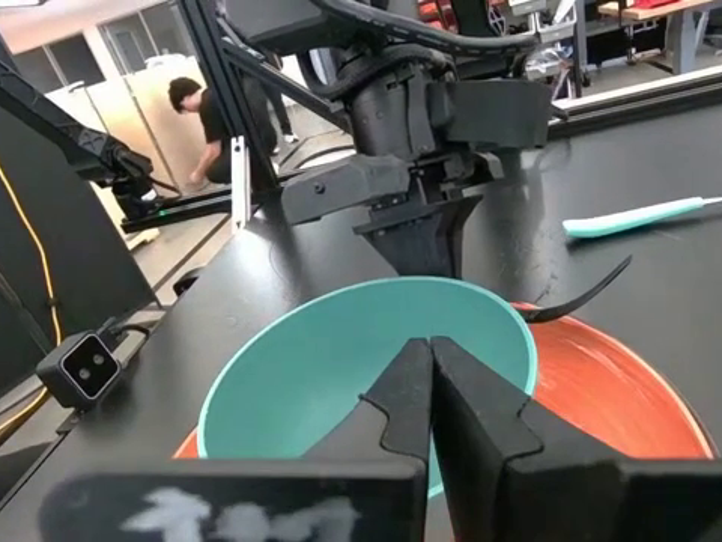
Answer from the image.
Given the bowl near (334, 362) and pixel (572, 48), the farther one from the lens is pixel (572, 48).
Measured point to point, pixel (20, 235) and the bowl near (334, 362) are 218.6 cm apart.
The scene depth at pixel (361, 214) is 60.3 cm.
Compared with pixel (624, 446), pixel (634, 262) is farther from the lens by 14.7 cm.
Judging by eye, pixel (20, 235) is 198.8 cm from the camera.
